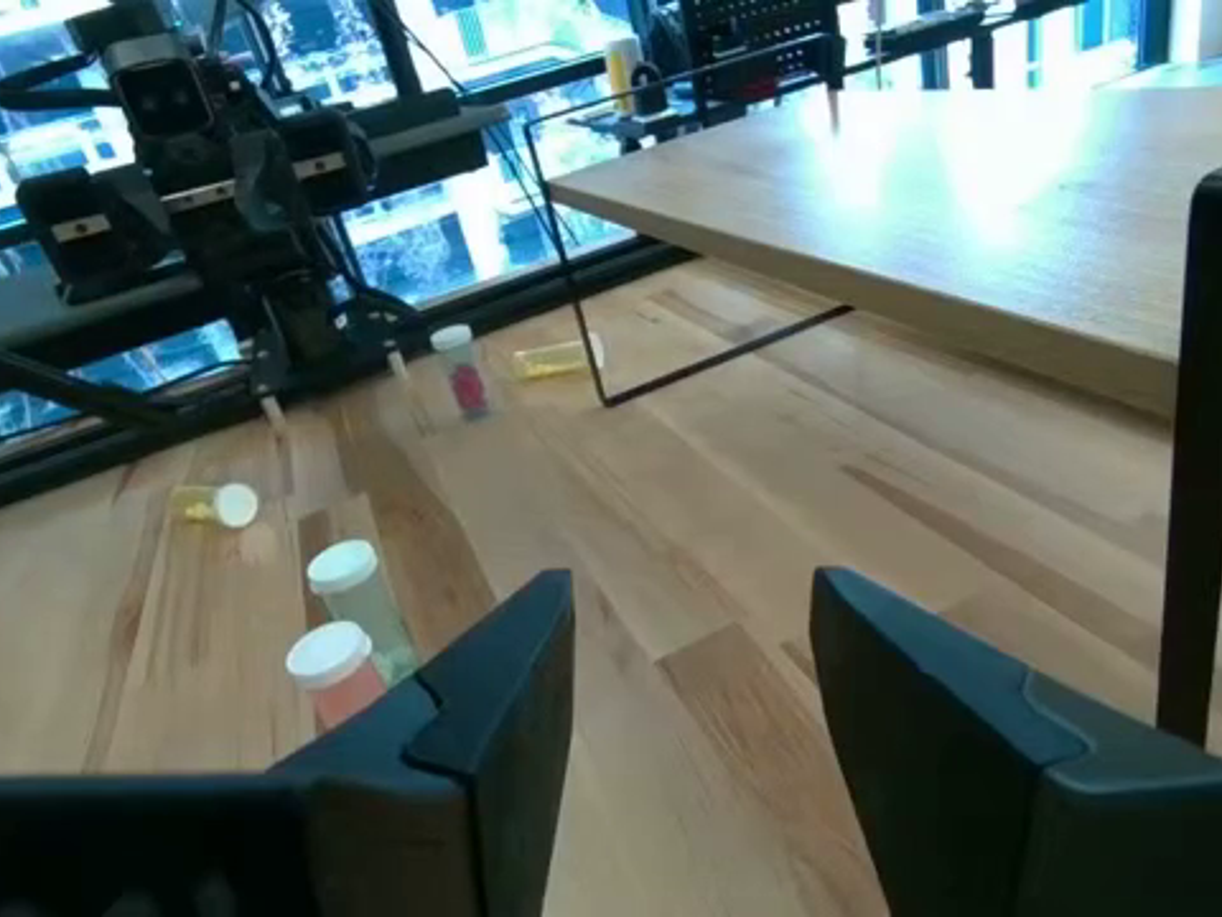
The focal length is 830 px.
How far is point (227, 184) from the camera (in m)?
0.512
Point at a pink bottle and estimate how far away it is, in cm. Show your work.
Location: (332, 658)
Edge pixels: (306, 690), (370, 648)
Span in the image = √((370 − 306)² + (690 − 648)²) = 77 px
Real span ≈ 2.4 cm
Distance from the camera = focal length × real span ÷ span in the image = 830 × 2.4 ÷ 77 = 25.9 cm
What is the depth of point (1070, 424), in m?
0.402
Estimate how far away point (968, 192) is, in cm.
27.0
